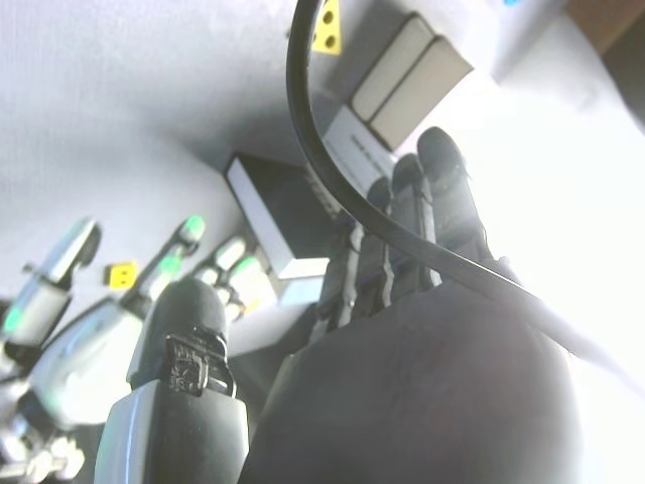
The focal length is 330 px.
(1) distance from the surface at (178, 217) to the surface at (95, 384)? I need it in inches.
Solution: Somewhere around 8.6 in.
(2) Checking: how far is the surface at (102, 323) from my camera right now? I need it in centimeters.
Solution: 18.6 cm.
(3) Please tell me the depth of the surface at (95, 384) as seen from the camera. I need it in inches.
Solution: About 7.0 in from the camera.
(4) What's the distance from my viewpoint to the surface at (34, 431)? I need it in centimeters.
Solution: About 17.5 cm.
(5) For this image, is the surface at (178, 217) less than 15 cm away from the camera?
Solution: No.
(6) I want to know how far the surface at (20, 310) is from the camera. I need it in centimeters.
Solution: 18.0 cm.
